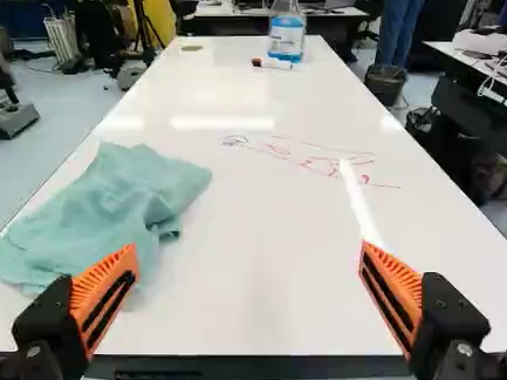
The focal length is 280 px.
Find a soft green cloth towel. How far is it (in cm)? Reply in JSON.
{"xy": [129, 198], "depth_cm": 31.1}
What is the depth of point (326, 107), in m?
0.610
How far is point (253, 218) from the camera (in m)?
0.340
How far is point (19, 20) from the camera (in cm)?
412.9
